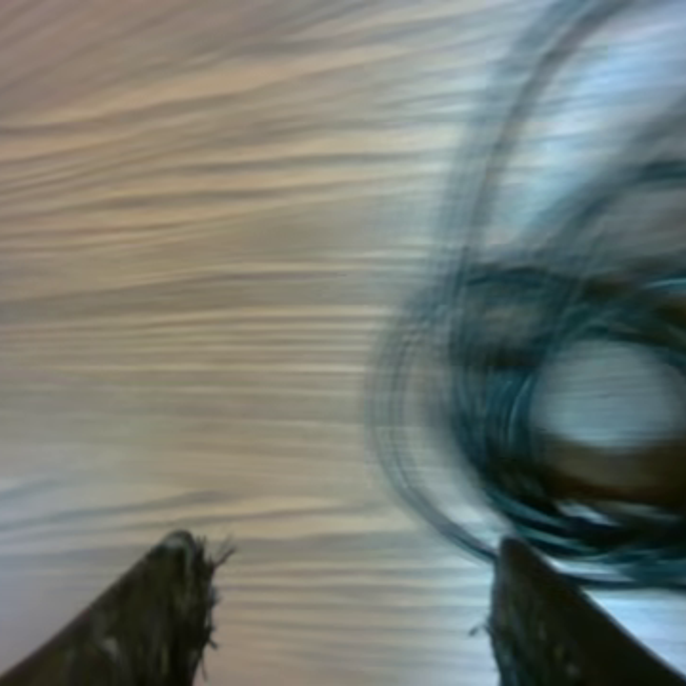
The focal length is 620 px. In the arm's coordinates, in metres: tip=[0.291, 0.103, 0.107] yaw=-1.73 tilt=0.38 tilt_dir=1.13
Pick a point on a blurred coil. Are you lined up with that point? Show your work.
Blurred coil: pixel (667, 412)
Where the gripper would land: (492, 340)
Offset right in the picture ≈ 0.054 m
Offset up in the picture ≈ -0.016 m
Picture right, in the arm's axes = (cos(yaw), sin(yaw)) = (cos(-1.73), sin(-1.73)) = (-0.159, -0.987)
Picture up, in the arm's axes = (-sin(yaw), cos(yaw)) = (0.987, -0.159)
Move = offset right * picture right + offset up * picture up = 0.054 * (-0.159, -0.987) + (-0.016) * (0.987, -0.159) = (-0.024, -0.051) m
Target = tip + move = (0.291, 0.103) + (-0.024, -0.051) = (0.267, 0.052) m
Distance to move = sqrt((-0.024)^2 + (-0.051)^2) = 0.056 m
Lined up (within 0.02 m)? 0.056 >= 0.02, so no
